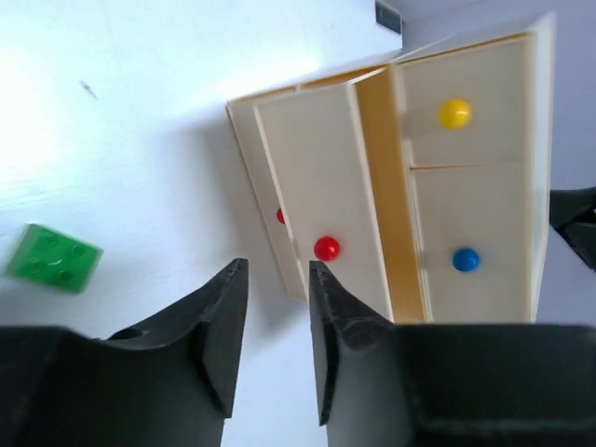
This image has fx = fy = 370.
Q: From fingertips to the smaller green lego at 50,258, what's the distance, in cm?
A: Around 14.8 centimeters.
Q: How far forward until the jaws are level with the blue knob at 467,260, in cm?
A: Around 7.4 centimeters.
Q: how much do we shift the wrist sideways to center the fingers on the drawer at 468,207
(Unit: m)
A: Right: 0.133 meters.
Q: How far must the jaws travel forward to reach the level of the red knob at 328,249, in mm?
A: Around 75 millimeters.
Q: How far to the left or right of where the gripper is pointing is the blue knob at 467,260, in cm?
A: Right: 13.8 centimeters.
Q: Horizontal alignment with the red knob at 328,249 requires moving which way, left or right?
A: Right.
